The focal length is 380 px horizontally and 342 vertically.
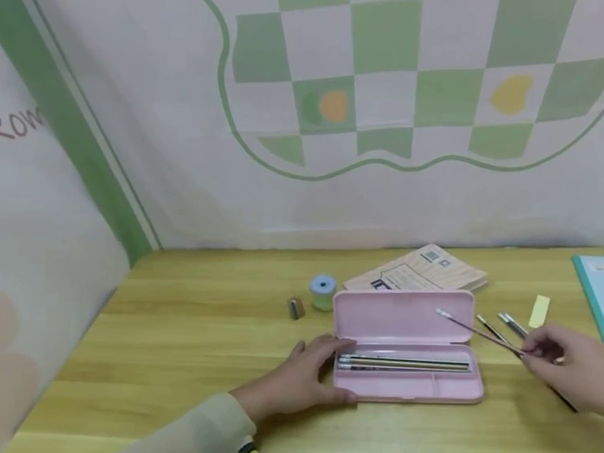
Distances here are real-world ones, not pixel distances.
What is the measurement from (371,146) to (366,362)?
0.366m

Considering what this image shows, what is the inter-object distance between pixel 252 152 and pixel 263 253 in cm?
25.9

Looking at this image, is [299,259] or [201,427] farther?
[299,259]

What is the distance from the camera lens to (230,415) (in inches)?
16.69

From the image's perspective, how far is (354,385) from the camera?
1.675ft

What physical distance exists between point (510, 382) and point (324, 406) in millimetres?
260

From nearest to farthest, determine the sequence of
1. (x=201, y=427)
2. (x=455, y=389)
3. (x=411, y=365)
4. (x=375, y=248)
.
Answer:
(x=201, y=427), (x=455, y=389), (x=411, y=365), (x=375, y=248)

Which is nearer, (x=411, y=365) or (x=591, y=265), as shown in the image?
(x=411, y=365)

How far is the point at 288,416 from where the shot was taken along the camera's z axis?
0.502m

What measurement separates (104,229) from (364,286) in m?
0.474

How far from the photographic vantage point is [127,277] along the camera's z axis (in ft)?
2.574

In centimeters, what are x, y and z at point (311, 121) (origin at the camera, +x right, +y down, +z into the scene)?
(1.4, -17.0, 57.7)

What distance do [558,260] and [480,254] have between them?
136mm

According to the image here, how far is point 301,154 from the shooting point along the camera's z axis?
619 mm

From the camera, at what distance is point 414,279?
66.2cm

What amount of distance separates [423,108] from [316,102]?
151mm

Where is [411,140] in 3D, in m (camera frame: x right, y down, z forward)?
(0.166, -0.145, 0.580)

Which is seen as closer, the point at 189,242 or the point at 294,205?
the point at 294,205

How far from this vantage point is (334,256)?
0.772 metres

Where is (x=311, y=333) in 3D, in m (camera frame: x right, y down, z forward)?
(0.016, 0.193, 0.612)

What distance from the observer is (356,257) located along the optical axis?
0.766 meters

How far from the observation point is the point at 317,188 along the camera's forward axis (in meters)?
0.672

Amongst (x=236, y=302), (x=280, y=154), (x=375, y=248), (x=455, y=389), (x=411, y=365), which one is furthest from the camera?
(x=375, y=248)
